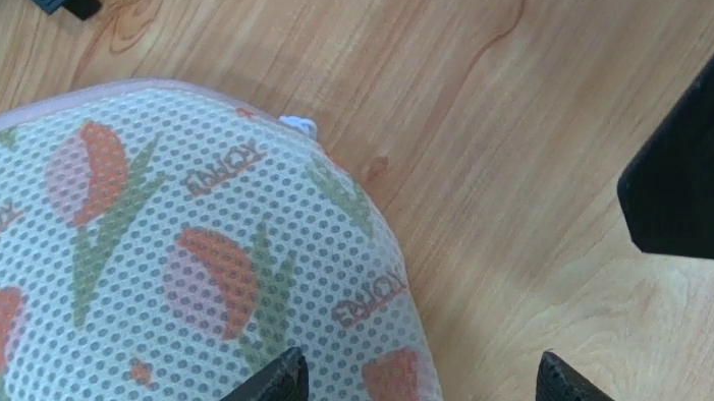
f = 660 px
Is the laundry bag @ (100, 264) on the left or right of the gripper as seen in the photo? Should be left.
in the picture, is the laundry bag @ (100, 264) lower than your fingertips No.
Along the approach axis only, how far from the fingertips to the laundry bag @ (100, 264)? Close to 1.1in.
